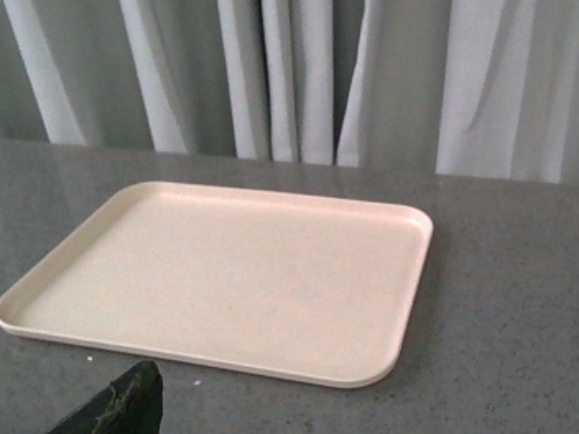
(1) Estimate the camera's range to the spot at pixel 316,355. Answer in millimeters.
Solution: I'd estimate 453 millimeters.
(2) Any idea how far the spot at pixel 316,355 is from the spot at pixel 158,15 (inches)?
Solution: 16.1 inches or so.
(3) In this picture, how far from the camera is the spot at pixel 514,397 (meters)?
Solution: It's roughly 0.403 meters from the lens.
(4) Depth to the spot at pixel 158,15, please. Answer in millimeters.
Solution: Its depth is about 687 millimeters.
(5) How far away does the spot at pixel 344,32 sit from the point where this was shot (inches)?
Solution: I'd say 24.9 inches.
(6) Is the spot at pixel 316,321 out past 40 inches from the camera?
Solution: No.
